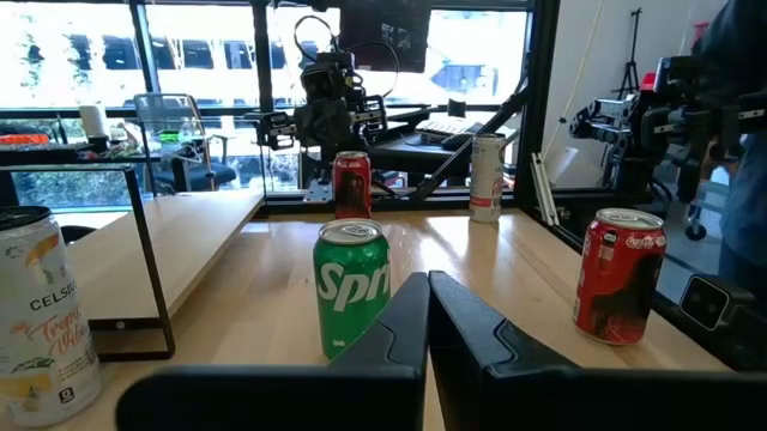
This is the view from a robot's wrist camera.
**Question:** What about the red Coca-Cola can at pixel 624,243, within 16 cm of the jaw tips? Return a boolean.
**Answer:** False

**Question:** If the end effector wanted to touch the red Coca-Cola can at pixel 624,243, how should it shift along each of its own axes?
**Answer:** Right by 19.9 cm, down by 8.0 cm, forward by 21.6 cm

